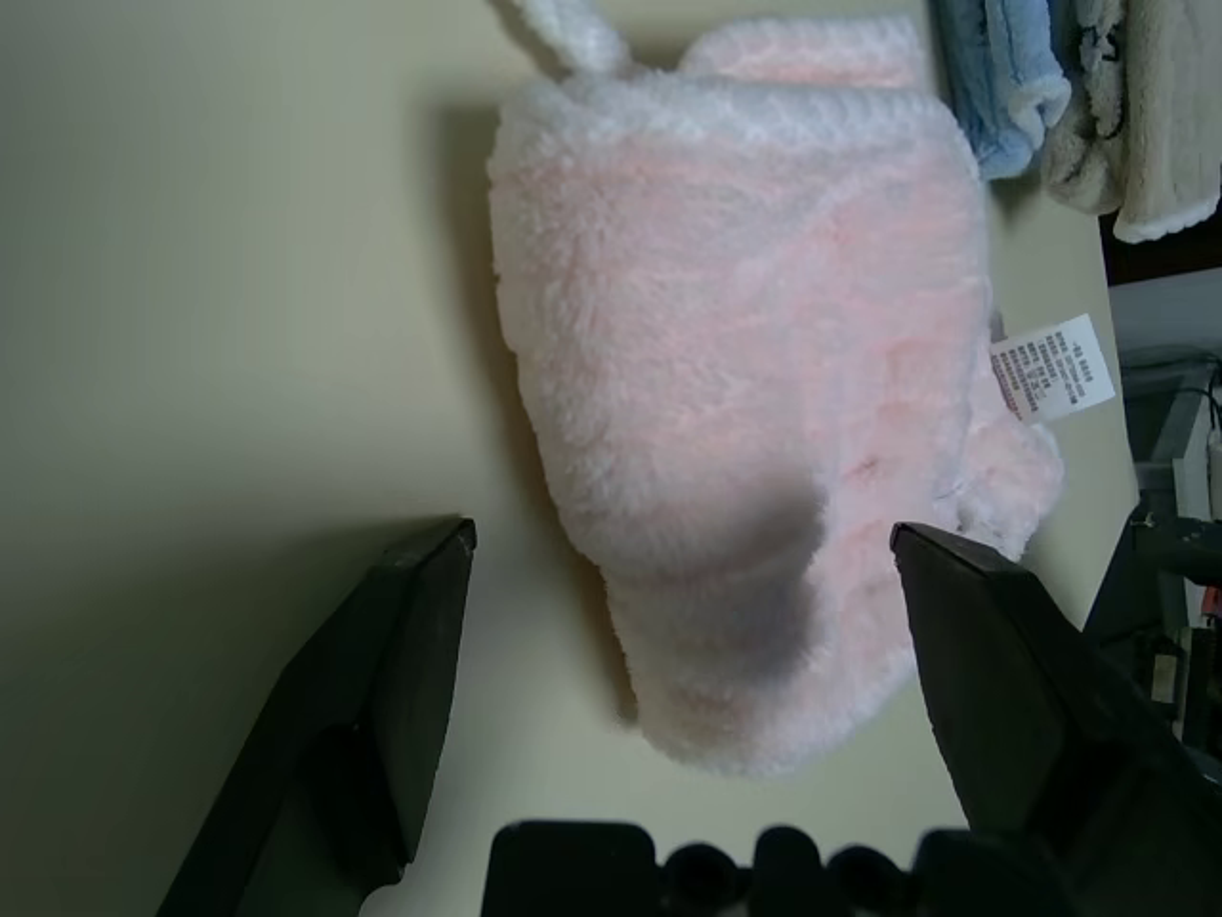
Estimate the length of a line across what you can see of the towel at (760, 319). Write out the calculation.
True size ≈ 13.9 cm
Edge pixels: (686, 53), (872, 715)
Size in pixels = √((872 - 686)² + (715 - 53)²) = 688 px
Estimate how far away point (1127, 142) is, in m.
0.32
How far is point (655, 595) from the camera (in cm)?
13.5
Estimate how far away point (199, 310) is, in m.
0.10
